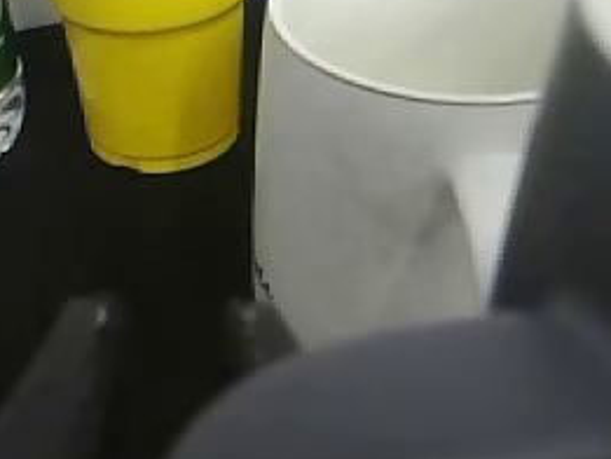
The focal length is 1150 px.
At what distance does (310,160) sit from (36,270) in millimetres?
104

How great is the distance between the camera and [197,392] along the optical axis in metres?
0.273

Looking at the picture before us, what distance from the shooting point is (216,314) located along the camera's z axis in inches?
11.53

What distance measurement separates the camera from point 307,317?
0.255 metres

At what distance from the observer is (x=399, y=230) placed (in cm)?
23.0

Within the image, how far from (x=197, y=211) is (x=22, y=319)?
0.061m

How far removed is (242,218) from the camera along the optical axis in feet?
1.066

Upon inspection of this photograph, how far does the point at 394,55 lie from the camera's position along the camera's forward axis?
28.4cm

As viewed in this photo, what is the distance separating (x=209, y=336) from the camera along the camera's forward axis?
0.287 meters

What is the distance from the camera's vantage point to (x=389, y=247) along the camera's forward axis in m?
0.233

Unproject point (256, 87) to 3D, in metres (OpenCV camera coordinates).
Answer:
(-0.015, -0.045, 0.372)

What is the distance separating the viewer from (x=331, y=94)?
0.226m

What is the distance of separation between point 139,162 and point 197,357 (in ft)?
0.269

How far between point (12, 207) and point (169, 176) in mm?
47

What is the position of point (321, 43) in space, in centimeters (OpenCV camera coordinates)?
(0.4, -4.3, 26.8)

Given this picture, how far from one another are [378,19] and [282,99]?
52 millimetres

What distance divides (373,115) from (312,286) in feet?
0.151

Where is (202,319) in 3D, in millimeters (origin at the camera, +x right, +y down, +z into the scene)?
(-26, 22, 292)
